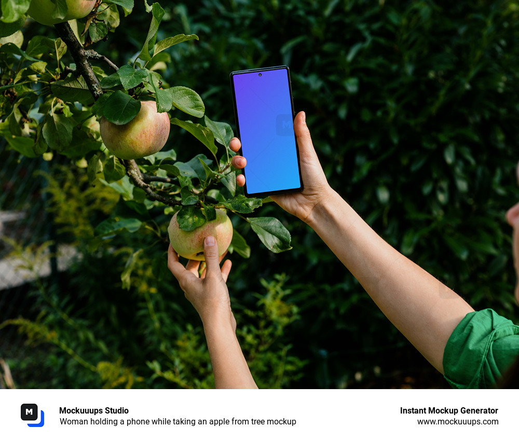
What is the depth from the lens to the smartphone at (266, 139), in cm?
74.1
